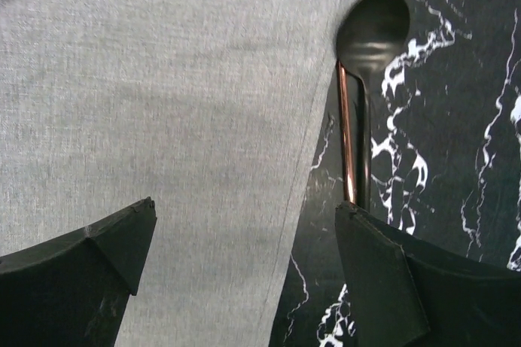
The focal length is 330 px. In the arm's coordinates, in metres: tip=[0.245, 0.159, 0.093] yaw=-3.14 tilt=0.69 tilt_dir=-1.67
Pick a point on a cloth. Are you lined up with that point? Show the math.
Cloth: pixel (129, 92)
Spot straight below the gripper: (236, 172)
Gap right in the picture ≈ -0.068 m
Gap up in the picture ≈ 0.055 m
Picture right, in the arm's axes = (cos(yaw), sin(yaw)) = (cos(-3.14), sin(-3.14)) = (-1.000, -0.002)
Picture up, in the arm's axes = (-sin(yaw), cos(yaw)) = (0.002, -1.000)
Move = gap right × picture right + gap up × picture up = -0.068 × (-1.000, -0.002) + 0.055 × (0.002, -1.000) = (0.068, -0.055) m
Target = tip + move = (0.245, 0.159) + (0.068, -0.055) = (0.313, 0.104) m
Distance to move = √(0.068² + (-0.055)²) = 0.087 m
Lined up (within 0.02 m)? 0.087 ≥ 0.02, so no
